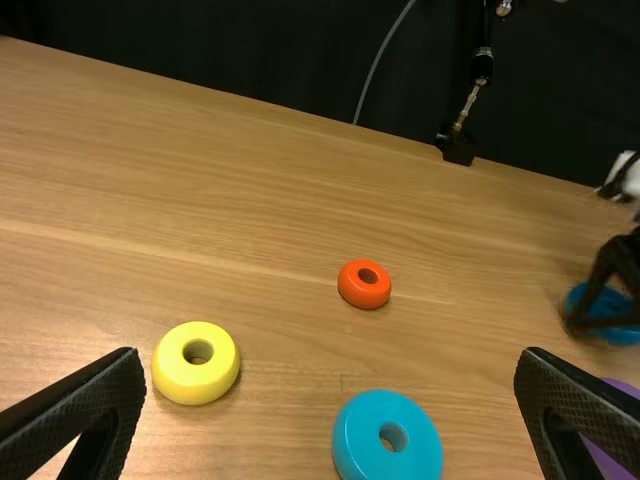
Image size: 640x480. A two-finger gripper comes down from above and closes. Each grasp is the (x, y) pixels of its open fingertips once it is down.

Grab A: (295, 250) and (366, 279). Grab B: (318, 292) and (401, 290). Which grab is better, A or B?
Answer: B

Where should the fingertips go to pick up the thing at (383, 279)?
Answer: [[325, 272], [398, 307]]

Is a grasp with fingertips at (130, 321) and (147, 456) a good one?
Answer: No

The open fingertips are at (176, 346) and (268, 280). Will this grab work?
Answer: No

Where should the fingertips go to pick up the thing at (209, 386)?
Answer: [[132, 369], [255, 372]]

